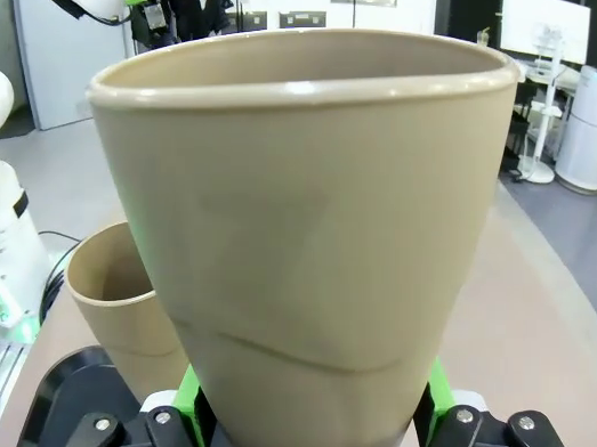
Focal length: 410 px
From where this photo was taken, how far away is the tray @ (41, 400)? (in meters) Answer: 0.302
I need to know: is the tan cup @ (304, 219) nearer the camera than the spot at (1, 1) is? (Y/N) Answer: Y
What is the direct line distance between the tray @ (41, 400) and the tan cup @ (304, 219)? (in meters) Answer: 0.374
